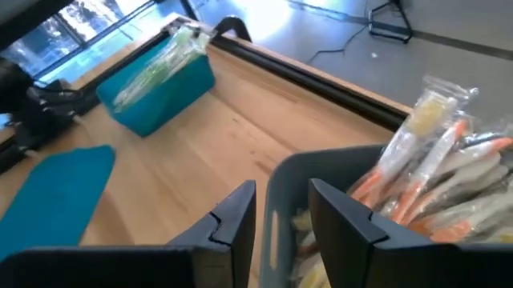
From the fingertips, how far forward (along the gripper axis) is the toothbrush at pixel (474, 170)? 6.9 cm
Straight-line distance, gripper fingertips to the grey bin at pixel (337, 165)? 14.2 cm
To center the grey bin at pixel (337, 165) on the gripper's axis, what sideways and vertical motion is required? right 5.9 cm / down 4.6 cm
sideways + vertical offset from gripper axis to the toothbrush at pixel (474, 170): right 14.0 cm / down 2.6 cm
